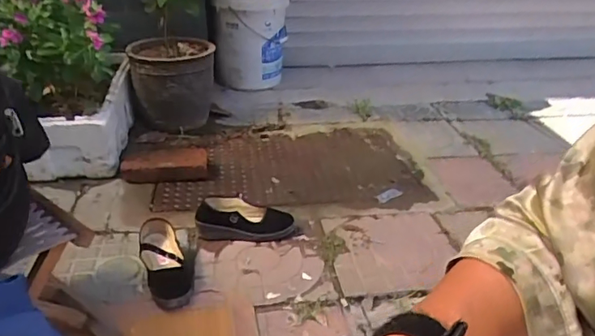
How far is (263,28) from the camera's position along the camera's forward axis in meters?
2.00

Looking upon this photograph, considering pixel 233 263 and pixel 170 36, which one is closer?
pixel 233 263

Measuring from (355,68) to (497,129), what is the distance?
30.77 inches

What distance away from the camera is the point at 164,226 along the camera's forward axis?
1.16 meters

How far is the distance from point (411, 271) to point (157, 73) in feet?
3.28

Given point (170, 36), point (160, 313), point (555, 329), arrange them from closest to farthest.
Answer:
point (555, 329), point (160, 313), point (170, 36)

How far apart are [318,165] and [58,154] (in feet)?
2.42

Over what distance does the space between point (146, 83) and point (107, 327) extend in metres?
0.93

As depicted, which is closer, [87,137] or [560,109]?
[87,137]

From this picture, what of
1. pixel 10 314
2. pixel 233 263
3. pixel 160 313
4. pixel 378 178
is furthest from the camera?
pixel 378 178

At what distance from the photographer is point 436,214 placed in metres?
1.35

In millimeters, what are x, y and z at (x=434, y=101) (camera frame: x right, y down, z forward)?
(545, -265, 2068)

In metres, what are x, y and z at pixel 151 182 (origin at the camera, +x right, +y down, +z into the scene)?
(-0.407, 0.040, 1.461)

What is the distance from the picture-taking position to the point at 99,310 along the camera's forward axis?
1.00 m

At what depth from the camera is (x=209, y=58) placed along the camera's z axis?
1.74 m

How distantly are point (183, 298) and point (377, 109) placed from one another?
1189 millimetres

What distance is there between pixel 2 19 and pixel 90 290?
0.79 meters

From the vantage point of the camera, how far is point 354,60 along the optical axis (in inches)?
95.34

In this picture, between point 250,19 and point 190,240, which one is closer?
point 190,240

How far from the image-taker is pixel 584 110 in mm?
1995

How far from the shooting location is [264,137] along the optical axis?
70.61 inches

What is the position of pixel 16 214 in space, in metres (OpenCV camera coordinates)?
(-0.401, 0.066, 0.746)

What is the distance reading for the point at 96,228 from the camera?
126.5cm
